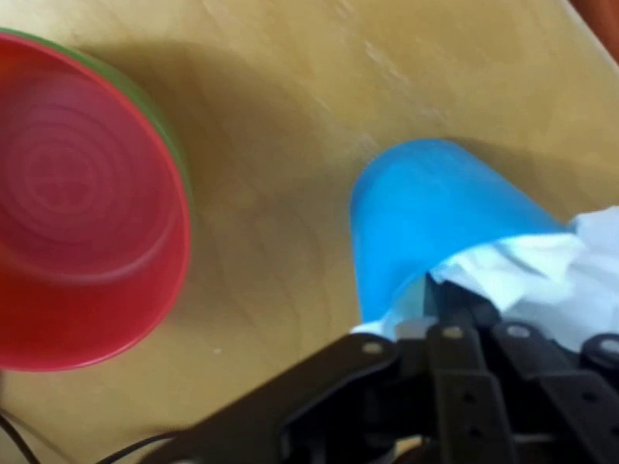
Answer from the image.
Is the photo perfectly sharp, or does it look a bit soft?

The photo looks a bit soft, without crisp fine detail.

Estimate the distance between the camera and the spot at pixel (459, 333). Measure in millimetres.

124 millimetres

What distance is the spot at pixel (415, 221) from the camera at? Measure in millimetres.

174 millimetres

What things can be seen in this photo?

There is a red container nested in a green one, a blue cup, some white crumpled material, a black gripper and a thin dark cable on a wooden surface.

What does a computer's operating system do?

It manages the computer's hardware and lets other programs run on it.

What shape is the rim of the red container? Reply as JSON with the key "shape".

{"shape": "round"}

